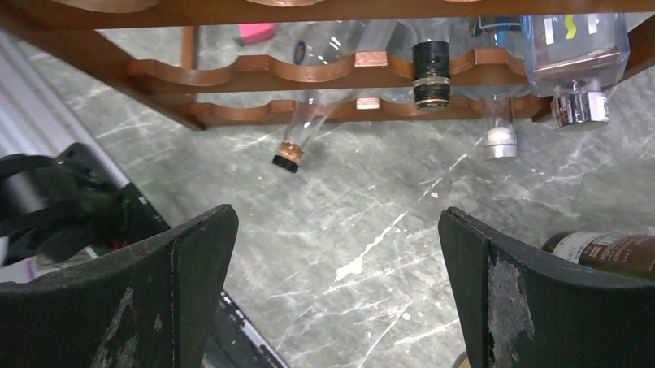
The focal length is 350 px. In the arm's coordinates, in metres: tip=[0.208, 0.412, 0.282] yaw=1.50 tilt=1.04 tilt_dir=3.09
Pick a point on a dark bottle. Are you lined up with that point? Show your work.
Dark bottle: at (649, 257)
Where the gripper would land if lowered straight down: (354, 226)
Error right in the image: about 0.216 m
Error up in the image: about -0.026 m
Image right, in the arm's axes = (cos(yaw), sin(yaw)) = (cos(1.50), sin(1.50)) = (0.071, 0.997)
Image up, in the arm's axes = (-sin(yaw), cos(yaw)) = (-0.997, 0.071)
Move = error right * image right + error up * image up = 0.216 * (0.071, 0.997) + (-0.026) * (-0.997, 0.071) = (0.041, 0.214) m
New position = tip + move = (0.208, 0.412) + (0.041, 0.214) = (0.249, 0.626) m
Distance to move = sqrt(0.041^2 + 0.214^2) = 0.218 m
Lined up (within 0.02 m)? 0.218 >= 0.02, so no
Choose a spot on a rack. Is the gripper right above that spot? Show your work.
Rack: at (56, 10)
Where the gripper would land if lowered straight down: (354, 226)
Error right in the image: about -0.157 m
Error up in the image: about 0.113 m
Image right, in the arm's axes = (cos(yaw), sin(yaw)) = (cos(1.50), sin(1.50)) = (0.071, 0.997)
Image up, in the arm's axes = (-sin(yaw), cos(yaw)) = (-0.997, 0.071)
Move = error right * image right + error up * image up = -0.157 * (0.071, 0.997) + 0.113 * (-0.997, 0.071) = (-0.124, -0.149) m
New position = tip + move = (0.208, 0.412) + (-0.124, -0.149) = (0.084, 0.263) m
Distance to move = sqrt((-0.124)^2 + (-0.149)^2) = 0.194 m
Lined up (within 0.02 m)? 0.194 >= 0.02, so no
